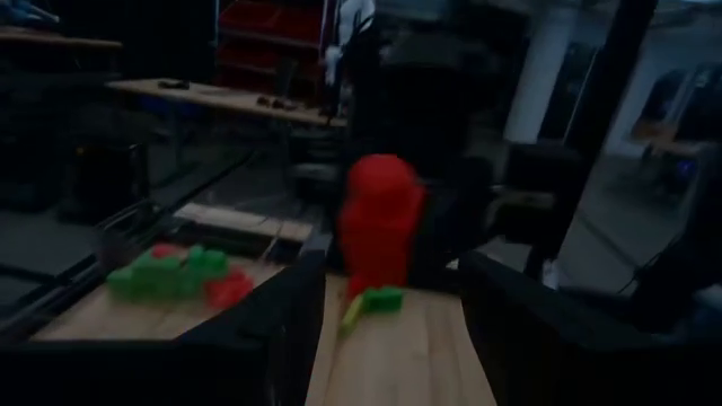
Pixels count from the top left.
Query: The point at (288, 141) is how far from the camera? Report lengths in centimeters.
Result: roughly 25.5cm
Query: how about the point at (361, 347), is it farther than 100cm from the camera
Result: no
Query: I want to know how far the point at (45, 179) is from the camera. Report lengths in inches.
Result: roughly 92.2in
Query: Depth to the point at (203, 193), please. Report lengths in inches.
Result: roughly 107.5in
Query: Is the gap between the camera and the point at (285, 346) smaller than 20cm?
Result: yes
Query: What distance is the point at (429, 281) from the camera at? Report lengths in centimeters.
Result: roughly 70.4cm
